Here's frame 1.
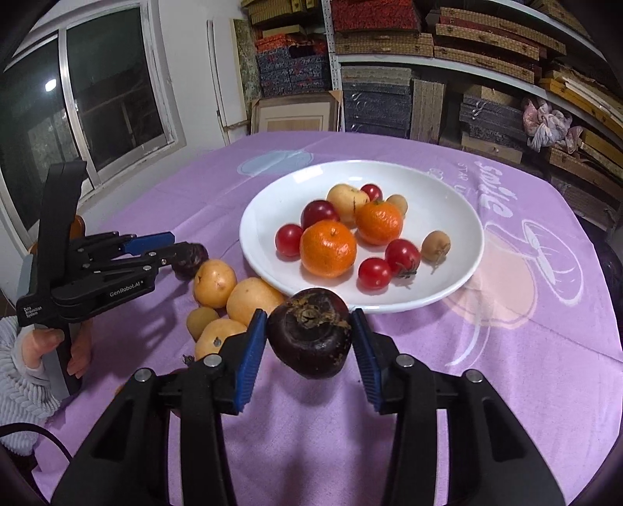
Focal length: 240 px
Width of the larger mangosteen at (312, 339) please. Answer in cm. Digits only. 4.1
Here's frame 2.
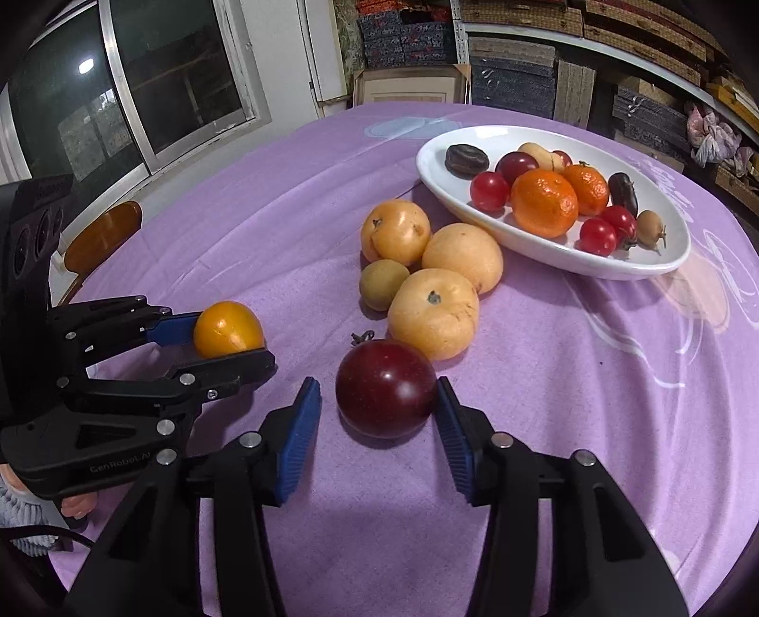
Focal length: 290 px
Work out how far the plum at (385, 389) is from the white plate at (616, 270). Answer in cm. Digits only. 13.5
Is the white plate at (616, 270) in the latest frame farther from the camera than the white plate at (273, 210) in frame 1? nope
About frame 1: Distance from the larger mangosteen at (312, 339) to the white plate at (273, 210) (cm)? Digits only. 21.0
